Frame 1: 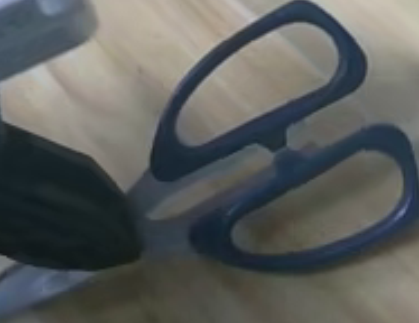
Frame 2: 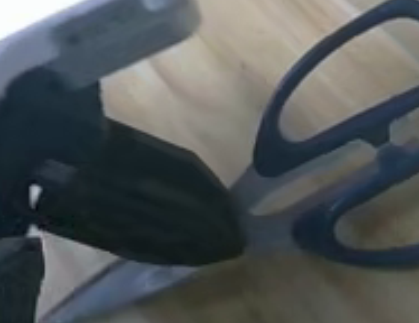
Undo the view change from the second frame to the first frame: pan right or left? left
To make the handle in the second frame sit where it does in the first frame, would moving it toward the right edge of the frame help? no
